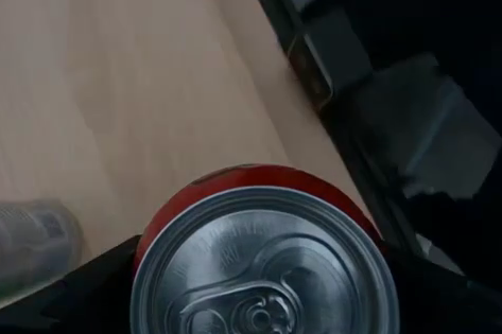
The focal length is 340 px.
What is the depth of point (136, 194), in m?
0.213
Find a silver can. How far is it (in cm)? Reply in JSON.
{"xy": [263, 305], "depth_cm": 6.7}
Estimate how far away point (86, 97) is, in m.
0.215
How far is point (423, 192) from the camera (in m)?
0.232
